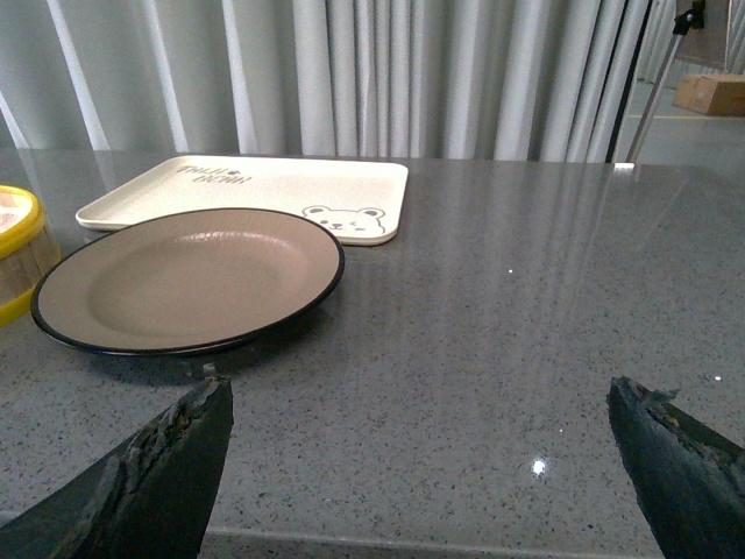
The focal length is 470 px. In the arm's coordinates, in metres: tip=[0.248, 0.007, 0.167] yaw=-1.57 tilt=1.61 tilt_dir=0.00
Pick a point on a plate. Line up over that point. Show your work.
Plate: pixel (192, 282)
Where the gripper would land: below the image
Gap right in the image: about -0.162 m
Gap up in the image: about 0.266 m
Image right, in the arm's axes = (cos(yaw), sin(yaw)) = (cos(-1.57), sin(-1.57)) = (0.001, -1.000)
Image up, in the arm's axes = (-sin(yaw), cos(yaw)) = (1.000, 0.001)
Move = gap right * image right + gap up * image up = -0.162 * (0.001, -1.000) + 0.266 * (1.000, 0.001) = (0.266, 0.162) m
Target = tip + move = (0.248, 0.007) + (0.266, 0.162) = (0.514, 0.169) m
Distance to move = sqrt(0.266^2 + 0.162^2) = 0.311 m
Lined up to begin with (within 0.02 m)? 0.311 >= 0.02, so no
